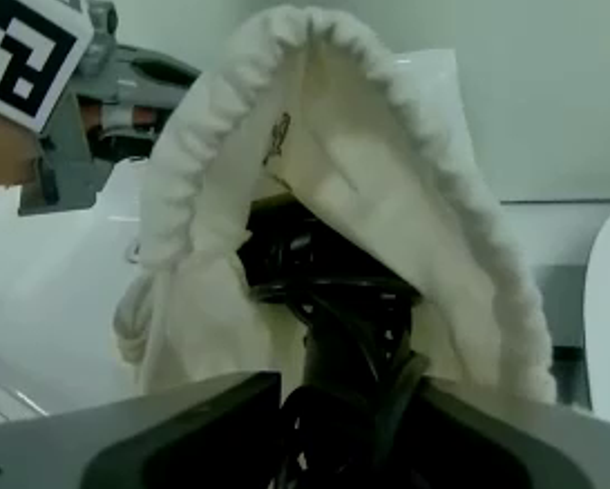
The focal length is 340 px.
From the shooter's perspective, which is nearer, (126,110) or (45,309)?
(126,110)

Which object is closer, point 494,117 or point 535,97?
point 535,97

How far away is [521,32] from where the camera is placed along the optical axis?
425mm

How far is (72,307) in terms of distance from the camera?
57.8cm

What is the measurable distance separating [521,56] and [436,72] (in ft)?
0.730

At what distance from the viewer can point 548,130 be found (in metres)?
0.533

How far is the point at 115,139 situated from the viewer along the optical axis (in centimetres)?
23.0

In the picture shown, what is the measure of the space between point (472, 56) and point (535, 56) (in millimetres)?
113

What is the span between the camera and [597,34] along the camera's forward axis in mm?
374

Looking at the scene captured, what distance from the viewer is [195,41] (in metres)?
0.621

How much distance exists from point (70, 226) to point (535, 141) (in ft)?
3.270

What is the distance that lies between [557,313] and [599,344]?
303 millimetres

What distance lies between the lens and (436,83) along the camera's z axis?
0.398m

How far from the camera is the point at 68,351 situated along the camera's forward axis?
53.3 cm

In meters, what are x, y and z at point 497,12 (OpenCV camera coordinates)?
(0.306, -0.377, 0.417)

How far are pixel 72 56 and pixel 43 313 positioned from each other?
0.639 m

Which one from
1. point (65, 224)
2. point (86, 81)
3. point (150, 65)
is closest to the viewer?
point (86, 81)

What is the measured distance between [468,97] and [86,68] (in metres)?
0.598

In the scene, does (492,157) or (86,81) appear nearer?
(86,81)

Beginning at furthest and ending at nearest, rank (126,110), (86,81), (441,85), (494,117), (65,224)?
(65,224), (494,117), (441,85), (126,110), (86,81)

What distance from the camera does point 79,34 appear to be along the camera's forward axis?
135 mm

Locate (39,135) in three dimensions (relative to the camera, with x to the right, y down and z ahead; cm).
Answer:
(-15.2, -5.8, 16.2)

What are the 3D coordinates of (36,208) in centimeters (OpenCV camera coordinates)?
(-19.9, -2.2, 21.9)
